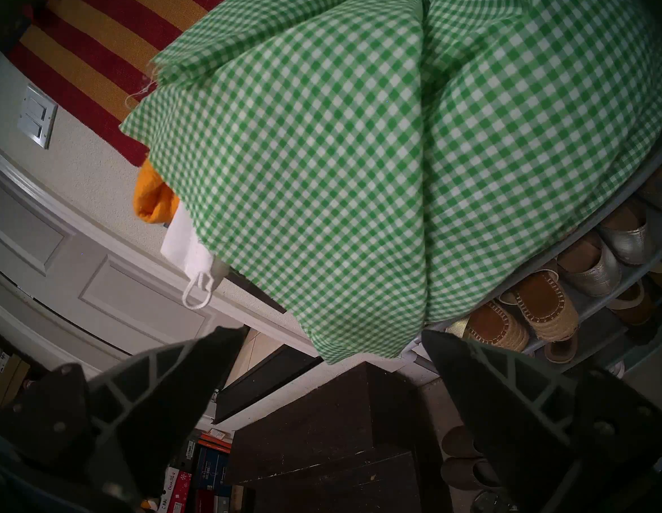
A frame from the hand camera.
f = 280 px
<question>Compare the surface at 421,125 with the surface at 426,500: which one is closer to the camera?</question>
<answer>the surface at 421,125</answer>
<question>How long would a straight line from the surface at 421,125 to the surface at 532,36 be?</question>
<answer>5.5 centimeters</answer>
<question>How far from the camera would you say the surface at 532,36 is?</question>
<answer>7.8 centimeters</answer>
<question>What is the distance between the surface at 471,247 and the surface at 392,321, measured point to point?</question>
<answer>7.2 centimeters</answer>
